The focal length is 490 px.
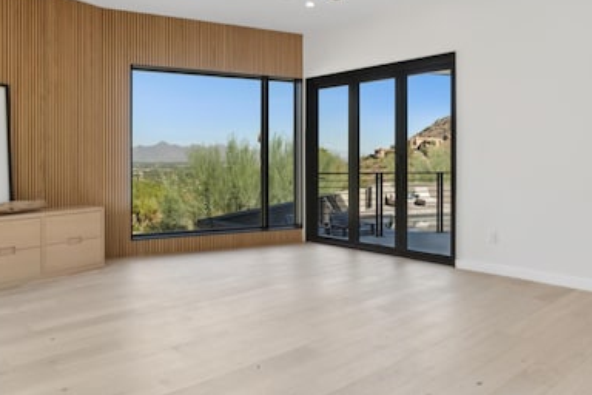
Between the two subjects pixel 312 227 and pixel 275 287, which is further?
pixel 312 227

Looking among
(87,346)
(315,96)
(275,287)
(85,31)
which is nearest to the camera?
(87,346)

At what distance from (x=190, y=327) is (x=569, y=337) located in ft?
8.04

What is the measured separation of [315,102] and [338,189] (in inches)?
47.6

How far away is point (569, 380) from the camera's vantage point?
256cm

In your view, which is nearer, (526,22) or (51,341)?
(51,341)

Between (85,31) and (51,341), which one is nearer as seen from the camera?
(51,341)

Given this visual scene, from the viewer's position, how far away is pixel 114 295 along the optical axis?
4.12m

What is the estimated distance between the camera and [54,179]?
5118 mm

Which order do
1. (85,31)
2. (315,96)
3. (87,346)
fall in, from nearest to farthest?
1. (87,346)
2. (85,31)
3. (315,96)

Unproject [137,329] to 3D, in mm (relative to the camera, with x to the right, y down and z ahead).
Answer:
(-1050, 866, 3319)

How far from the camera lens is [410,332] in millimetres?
3231

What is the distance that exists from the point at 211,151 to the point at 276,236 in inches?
55.8

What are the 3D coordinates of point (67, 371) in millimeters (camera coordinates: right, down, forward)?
(-1223, 918, 2690)

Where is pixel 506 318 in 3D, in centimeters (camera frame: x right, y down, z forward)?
(148, 84, 349)

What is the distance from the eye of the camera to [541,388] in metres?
2.47

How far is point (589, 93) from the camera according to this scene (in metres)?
4.10

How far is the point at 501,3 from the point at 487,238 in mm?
2301

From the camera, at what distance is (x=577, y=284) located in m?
4.27

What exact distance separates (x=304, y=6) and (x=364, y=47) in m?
0.96

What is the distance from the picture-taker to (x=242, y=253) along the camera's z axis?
5.88 m

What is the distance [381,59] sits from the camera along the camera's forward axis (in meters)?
5.66

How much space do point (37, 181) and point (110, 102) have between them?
119cm
